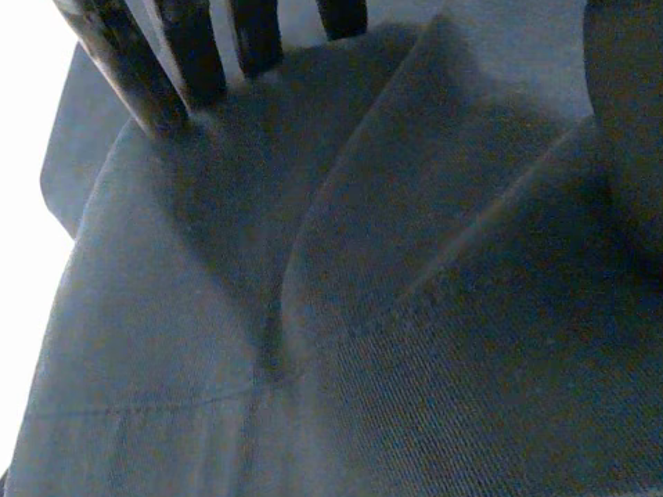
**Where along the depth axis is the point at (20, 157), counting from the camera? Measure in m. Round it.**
0.53 m

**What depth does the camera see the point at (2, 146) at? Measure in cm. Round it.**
55 cm

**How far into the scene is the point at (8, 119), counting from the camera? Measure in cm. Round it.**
57 cm

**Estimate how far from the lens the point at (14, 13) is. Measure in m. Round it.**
0.63 m

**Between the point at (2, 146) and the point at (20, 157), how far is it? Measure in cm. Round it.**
3 cm

